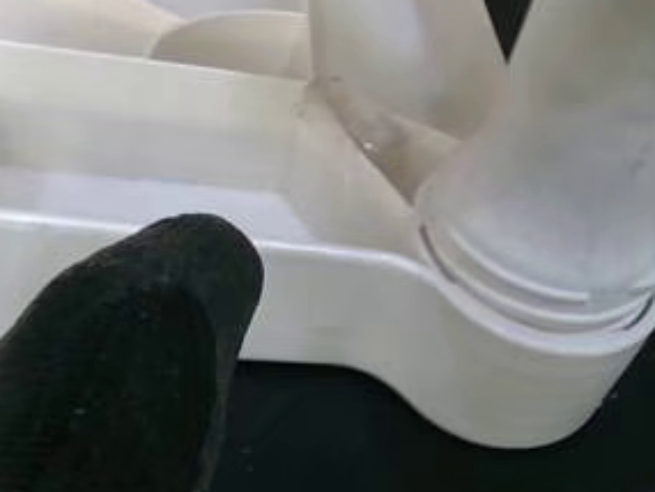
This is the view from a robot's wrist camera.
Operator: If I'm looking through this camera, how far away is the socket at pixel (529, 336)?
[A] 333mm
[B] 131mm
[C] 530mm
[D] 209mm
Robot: [D]
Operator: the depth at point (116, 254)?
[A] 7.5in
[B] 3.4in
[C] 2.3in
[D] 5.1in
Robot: [B]
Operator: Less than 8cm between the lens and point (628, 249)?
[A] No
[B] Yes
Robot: [A]
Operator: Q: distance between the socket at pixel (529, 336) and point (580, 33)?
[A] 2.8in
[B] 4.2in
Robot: [A]
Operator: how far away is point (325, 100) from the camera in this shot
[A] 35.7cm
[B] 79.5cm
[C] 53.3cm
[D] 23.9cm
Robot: [D]
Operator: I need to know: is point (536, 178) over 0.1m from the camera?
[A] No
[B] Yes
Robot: [B]
